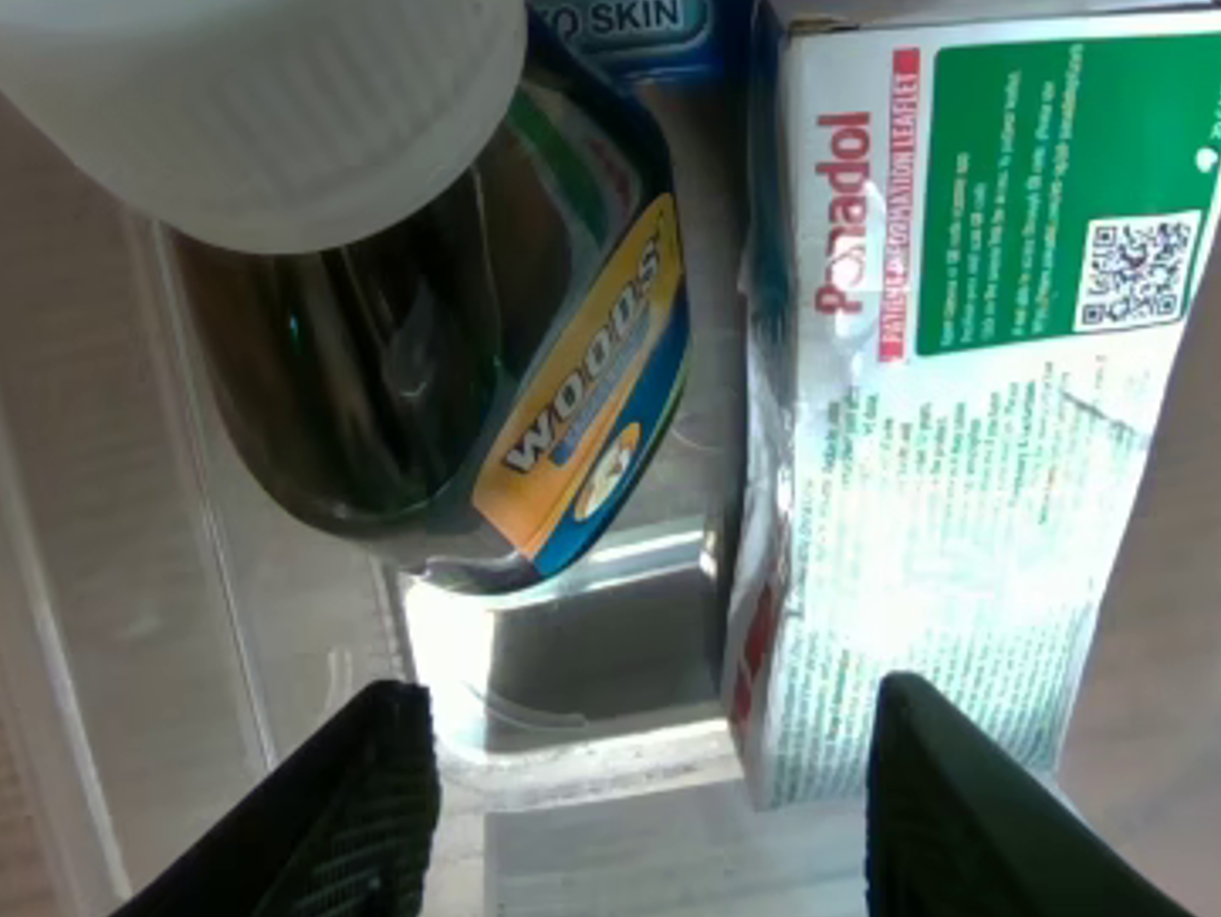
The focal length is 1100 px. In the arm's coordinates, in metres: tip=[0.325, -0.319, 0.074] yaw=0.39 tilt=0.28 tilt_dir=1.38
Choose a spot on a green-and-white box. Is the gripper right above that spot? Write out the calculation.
Green-and-white box: at (1002, 106)
Going straight down, the gripper lands at: (539, 438)
Gap right in the picture: about 0.043 m
Gap up in the picture: about 0.054 m
Picture right, in the arm's axes = (cos(yaw), sin(yaw)) = (cos(0.39), sin(0.39)) = (0.925, 0.380)
Picture up, in the arm's axes = (-sin(yaw), cos(yaw)) = (-0.380, 0.925)
Move = gap right * picture right + gap up * picture up = 0.043 * (0.925, 0.380) + 0.054 * (-0.380, 0.925) = (0.019, 0.066) m
New position = tip + move = (0.325, -0.319) + (0.019, 0.066) = (0.344, -0.253) m
Length of the move = sqrt(0.019^2 + 0.066^2) = 0.069 m
Lined up (within 0.02 m)? 0.069 >= 0.02, so no
